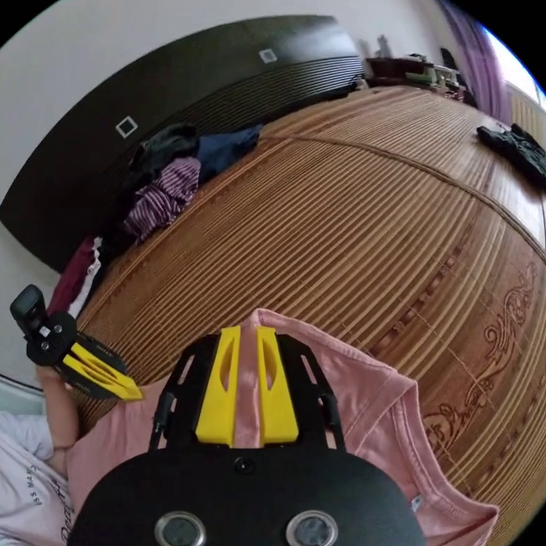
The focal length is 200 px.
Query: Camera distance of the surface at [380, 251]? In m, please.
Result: Roughly 0.264 m from the viewpoint.
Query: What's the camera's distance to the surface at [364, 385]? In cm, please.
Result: 17.7 cm, roughly.
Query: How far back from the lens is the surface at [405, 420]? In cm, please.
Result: About 14.0 cm.
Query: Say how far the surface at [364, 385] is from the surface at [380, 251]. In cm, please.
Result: About 17.6 cm apart.
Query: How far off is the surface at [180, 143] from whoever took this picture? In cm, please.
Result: It's about 64.5 cm away.
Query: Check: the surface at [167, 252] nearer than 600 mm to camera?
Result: Yes
